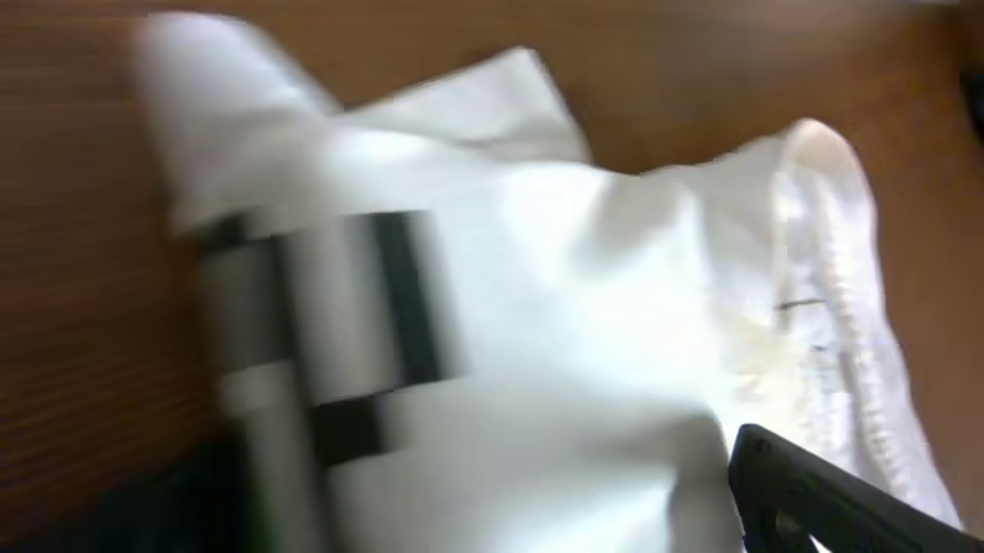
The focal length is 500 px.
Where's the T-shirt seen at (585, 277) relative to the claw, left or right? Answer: right
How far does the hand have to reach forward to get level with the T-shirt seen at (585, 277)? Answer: 32 mm
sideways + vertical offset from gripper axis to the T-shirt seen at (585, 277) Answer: right: 22 mm / up: 22 mm
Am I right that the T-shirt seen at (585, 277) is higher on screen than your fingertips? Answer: yes
